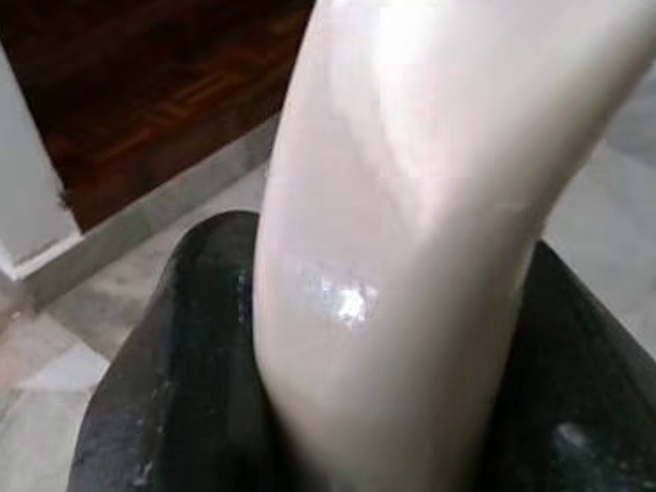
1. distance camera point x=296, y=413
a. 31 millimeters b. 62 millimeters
b
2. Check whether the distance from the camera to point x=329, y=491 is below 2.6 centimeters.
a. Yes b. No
b
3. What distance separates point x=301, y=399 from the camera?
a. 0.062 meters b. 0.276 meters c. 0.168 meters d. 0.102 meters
a
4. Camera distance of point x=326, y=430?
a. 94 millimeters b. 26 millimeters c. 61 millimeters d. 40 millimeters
c
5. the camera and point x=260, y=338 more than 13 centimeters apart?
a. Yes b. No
b
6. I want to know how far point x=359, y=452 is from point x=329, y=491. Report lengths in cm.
0.5 centimeters
